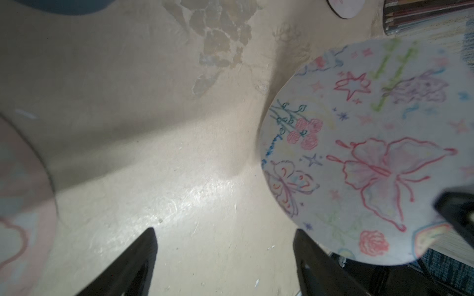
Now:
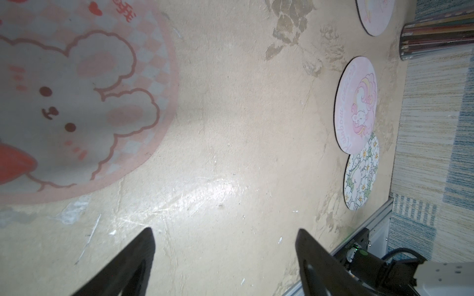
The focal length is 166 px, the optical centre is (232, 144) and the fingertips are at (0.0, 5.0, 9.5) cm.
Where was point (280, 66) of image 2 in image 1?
[219, 99]
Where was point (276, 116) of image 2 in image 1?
[225, 161]
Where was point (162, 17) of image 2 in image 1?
out of view
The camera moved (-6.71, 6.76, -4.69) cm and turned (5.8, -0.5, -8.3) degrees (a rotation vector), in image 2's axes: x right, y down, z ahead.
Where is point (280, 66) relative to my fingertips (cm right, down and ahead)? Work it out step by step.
Match in image 1: (219, 99)
Lens distortion: small
Without the rotation = (219, 99) rotated by (-5.8, 0.5, 8.3) degrees = (226, 115)
Disparity in x = 226 - 280 = -54 px
Pixels from centre = 226 - 232 = -6 px
Depth = (focal length * move right - pixels from centre * move ahead) / disparity = (166 * (-6.71) - (-6) * (-4.69)) / (-54) = (-1113.86 - 28.14) / (-54) = -1142 / (-54) = 21.1 cm
Right of the camera ~ 6.1 cm
Down from the camera ~ -9.4 cm
From the fingertips = (right, down, depth) - fingertips = (6.1, -9.4, 21.1) - (0.0, 5.0, 9.5) = (6.1, -14.4, 11.6) cm
Would closing now pinch that exact spot? no
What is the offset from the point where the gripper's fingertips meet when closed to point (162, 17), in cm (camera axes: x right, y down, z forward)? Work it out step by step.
Match in image 1: out of view, so can't triangulate
Depth ~ 13.8 cm
Right of the camera ~ -5.8 cm
Down from the camera ~ -9.9 cm
From the fingertips = (right, down, depth) - fingertips = (-5.8, -9.9, 13.8) - (0.0, 5.0, 9.5) = (-5.8, -14.9, 4.3) cm
Would closing now pinch that exact spot? no
